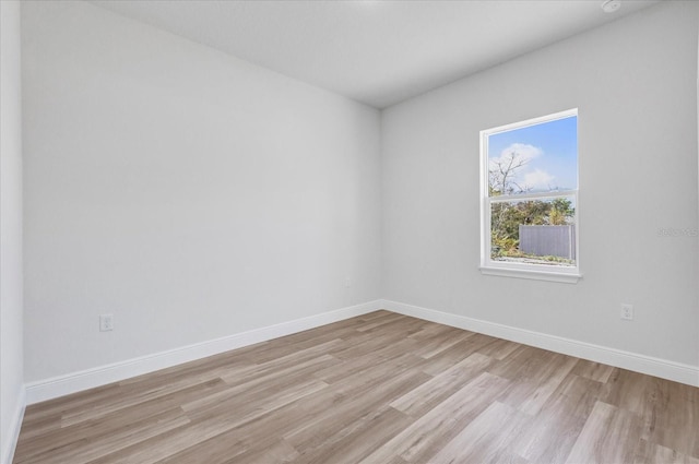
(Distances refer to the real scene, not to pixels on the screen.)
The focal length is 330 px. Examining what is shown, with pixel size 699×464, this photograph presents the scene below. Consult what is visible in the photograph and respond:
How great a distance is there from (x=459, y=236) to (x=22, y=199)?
144 inches

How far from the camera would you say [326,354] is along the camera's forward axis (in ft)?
9.65

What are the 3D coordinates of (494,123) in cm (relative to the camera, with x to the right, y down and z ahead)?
(146, -109, 333)

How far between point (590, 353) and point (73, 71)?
447 cm

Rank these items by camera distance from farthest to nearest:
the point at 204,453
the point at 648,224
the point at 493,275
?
the point at 493,275 > the point at 648,224 > the point at 204,453

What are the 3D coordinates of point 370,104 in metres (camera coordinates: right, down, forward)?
(0.28, -1.69, 4.36)

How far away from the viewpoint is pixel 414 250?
163 inches

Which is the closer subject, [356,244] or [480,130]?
[480,130]

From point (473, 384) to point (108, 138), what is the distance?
3190 millimetres

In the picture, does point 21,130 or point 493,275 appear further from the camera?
point 493,275

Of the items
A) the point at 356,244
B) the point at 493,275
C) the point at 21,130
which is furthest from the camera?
the point at 356,244

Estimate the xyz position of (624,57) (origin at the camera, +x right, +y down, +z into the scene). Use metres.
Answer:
(2.13, -1.35, 2.55)

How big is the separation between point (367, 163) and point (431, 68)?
142 centimetres

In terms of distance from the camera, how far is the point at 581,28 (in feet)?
8.85

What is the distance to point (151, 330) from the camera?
261 cm

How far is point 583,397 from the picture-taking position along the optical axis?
7.02 ft

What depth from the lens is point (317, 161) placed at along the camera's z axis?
3818 mm

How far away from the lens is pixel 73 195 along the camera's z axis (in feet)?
7.50

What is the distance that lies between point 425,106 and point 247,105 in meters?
2.07

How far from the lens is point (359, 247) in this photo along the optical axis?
429cm

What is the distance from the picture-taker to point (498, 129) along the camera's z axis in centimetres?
336

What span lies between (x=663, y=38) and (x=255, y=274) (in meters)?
3.78

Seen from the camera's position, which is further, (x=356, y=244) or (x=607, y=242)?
(x=356, y=244)
